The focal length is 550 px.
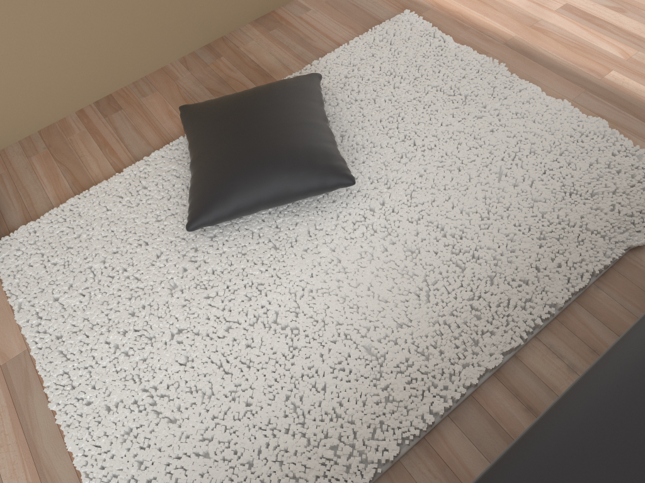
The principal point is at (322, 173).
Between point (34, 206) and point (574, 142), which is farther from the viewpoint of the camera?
point (34, 206)

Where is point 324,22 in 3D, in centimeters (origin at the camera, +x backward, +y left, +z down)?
(-266, -1, -72)

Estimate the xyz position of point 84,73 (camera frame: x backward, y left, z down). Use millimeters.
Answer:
(-2359, 1014, -423)

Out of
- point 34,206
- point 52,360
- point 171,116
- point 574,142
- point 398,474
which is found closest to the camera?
point 398,474

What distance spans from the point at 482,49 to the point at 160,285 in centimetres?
163

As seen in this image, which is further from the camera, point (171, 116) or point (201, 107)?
point (171, 116)

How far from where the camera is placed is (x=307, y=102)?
6.61 ft

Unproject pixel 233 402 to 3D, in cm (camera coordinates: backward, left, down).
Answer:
(-150, 24, 62)

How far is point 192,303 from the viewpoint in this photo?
5.62 ft

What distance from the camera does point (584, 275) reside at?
5.35ft

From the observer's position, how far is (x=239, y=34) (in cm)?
267

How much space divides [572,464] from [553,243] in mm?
873

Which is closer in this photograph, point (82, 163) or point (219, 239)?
point (219, 239)

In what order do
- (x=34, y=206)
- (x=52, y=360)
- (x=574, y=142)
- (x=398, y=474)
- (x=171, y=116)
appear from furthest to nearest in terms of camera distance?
1. (x=171, y=116)
2. (x=34, y=206)
3. (x=574, y=142)
4. (x=52, y=360)
5. (x=398, y=474)

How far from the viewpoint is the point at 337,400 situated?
1477mm

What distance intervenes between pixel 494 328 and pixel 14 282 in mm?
1533

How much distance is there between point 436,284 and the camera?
5.48ft

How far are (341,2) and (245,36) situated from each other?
505mm

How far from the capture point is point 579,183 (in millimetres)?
1839

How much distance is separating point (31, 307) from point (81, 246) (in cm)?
24

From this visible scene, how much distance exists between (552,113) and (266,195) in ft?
3.63

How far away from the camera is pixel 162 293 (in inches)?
68.9

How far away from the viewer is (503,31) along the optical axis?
246 cm
